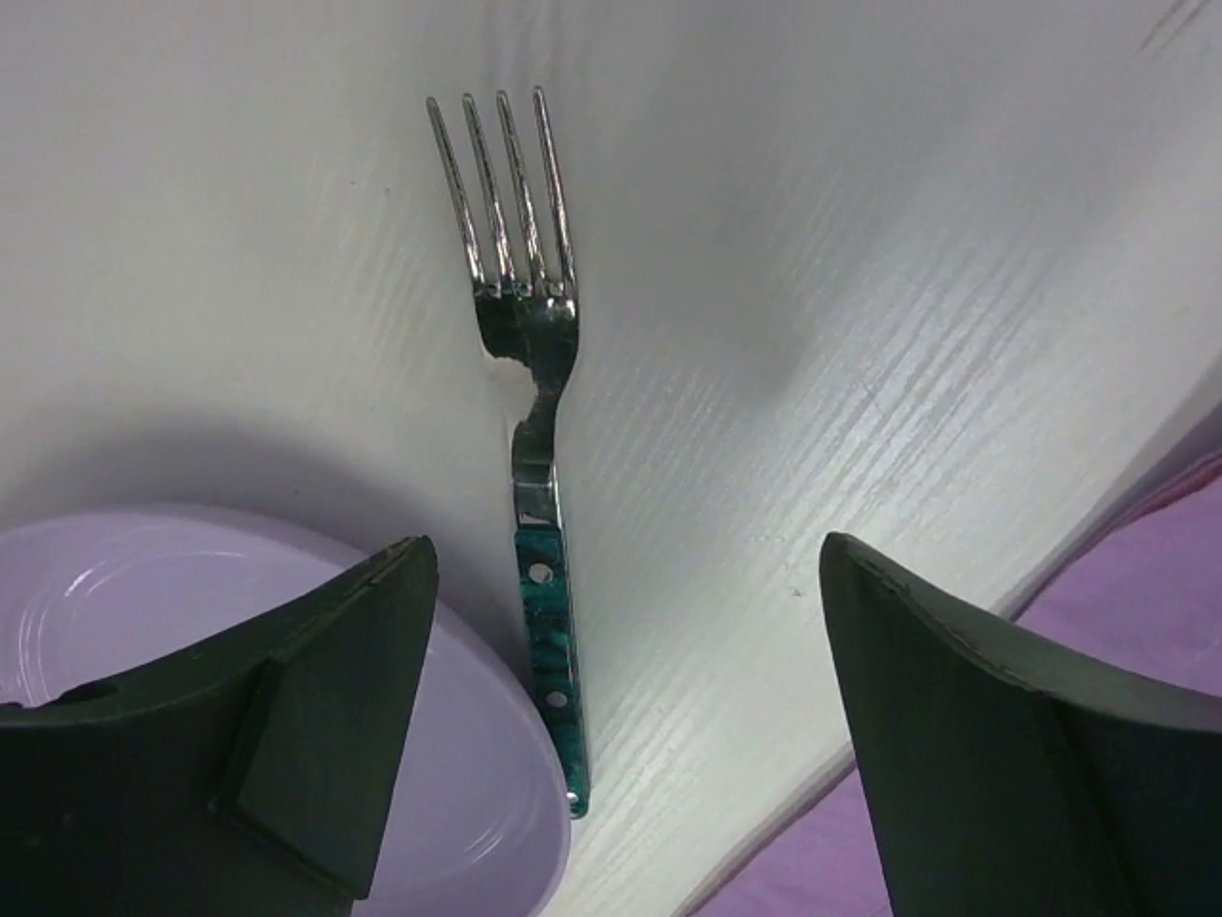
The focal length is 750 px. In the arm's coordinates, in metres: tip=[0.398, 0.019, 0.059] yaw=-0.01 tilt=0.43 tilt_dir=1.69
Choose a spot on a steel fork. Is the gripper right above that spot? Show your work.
Steel fork: at (524, 314)
Going straight down, the gripper lands at: (637, 465)
Gap right in the picture ≈ -0.026 m
Gap up in the picture ≈ 0.039 m
Picture right, in the arm's axes = (cos(yaw), sin(yaw)) = (cos(-0.01), sin(-0.01)) = (1.000, -0.010)
Picture up, in the arm's axes = (-sin(yaw), cos(yaw)) = (0.010, 1.000)
Move = gap right * picture right + gap up * picture up = -0.026 * (1.000, -0.010) + 0.039 * (0.010, 1.000) = (-0.026, 0.039) m
New position = tip + move = (0.398, 0.019) + (-0.026, 0.039) = (0.372, 0.058) m
Distance to move = sqrt((-0.026)^2 + 0.039^2) = 0.047 m
Lined up (within 0.02 m)? 0.047 >= 0.02, so no
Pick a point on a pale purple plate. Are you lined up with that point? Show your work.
Pale purple plate: at (107, 591)
Going straight down, the gripper lands at: (637, 465)
Gap right in the picture ≈ -0.162 m
Gap up in the picture ≈ -0.048 m
Picture right, in the arm's axes = (cos(yaw), sin(yaw)) = (cos(-0.01), sin(-0.01)) = (1.000, -0.010)
Picture up, in the arm's axes = (-sin(yaw), cos(yaw)) = (0.010, 1.000)
Move = gap right * picture right + gap up * picture up = -0.162 * (1.000, -0.010) + (-0.048) * (0.010, 1.000) = (-0.162, -0.046) m
New position = tip + move = (0.398, 0.019) + (-0.162, -0.046) = (0.236, -0.027) m
Distance to move = sqrt((-0.162)^2 + (-0.046)^2) = 0.168 m
Lined up (within 0.02 m)? 0.168 >= 0.02, so no
